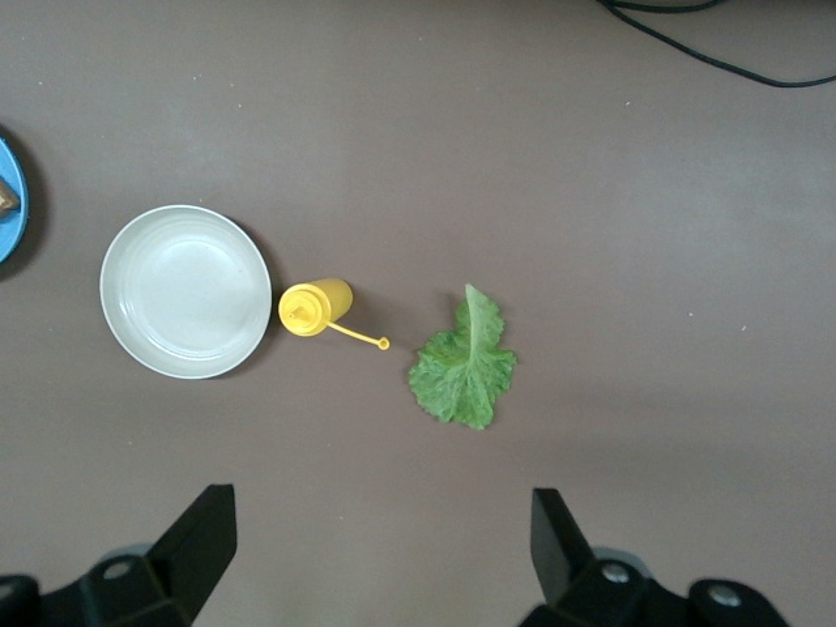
Prompt: How far to the side of the end effector does the lettuce leaf lie? Roughly is fine.
Response: Right: 6 centimeters

Prompt: The lettuce leaf: still ahead of the fingertips after they advance 71 centimeters in the direction they face? Answer yes or no.
Response: No

